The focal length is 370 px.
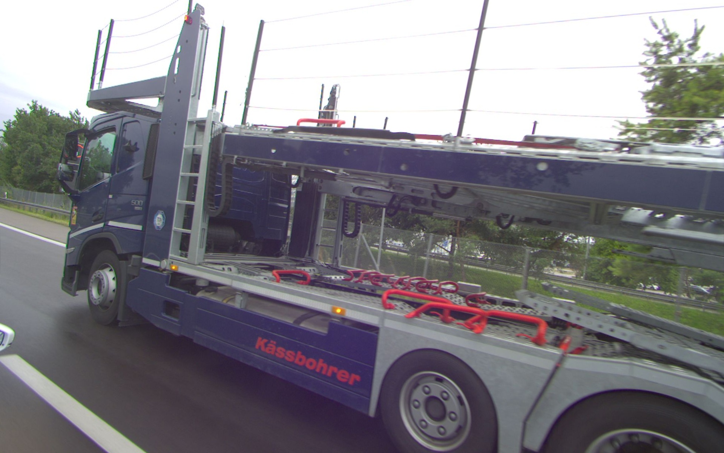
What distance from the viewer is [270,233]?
5.42 m

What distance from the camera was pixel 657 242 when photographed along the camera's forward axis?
374 centimetres

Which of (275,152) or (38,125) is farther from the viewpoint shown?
(38,125)

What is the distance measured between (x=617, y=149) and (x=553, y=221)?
2.53 metres

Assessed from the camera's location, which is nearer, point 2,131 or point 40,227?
point 40,227

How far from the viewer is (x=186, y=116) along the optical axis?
5324 mm

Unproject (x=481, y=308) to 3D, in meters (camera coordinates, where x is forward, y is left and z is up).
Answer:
(3.96, -1.26, -0.74)

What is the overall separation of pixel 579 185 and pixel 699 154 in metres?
0.51

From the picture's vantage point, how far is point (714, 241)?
3.52 metres

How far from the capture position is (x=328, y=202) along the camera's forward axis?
5.71 meters

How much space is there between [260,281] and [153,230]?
143cm

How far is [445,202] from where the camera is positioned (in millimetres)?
4960

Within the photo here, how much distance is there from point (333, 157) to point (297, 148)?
39 centimetres

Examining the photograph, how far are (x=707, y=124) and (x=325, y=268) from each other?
447 cm

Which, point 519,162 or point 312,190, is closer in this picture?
point 519,162

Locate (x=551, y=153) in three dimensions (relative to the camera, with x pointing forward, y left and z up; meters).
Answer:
(2.10, -1.06, 0.45)

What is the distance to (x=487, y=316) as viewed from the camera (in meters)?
4.41

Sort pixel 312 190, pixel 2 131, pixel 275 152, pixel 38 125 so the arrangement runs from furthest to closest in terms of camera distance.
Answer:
pixel 2 131
pixel 38 125
pixel 312 190
pixel 275 152

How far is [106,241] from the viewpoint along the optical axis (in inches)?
185

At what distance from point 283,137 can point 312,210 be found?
8.68 feet

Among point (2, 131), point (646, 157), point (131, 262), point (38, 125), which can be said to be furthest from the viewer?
point (2, 131)

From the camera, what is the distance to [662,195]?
6.04 feet

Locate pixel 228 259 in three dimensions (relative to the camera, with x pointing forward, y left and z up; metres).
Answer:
(4.24, 1.54, -0.26)
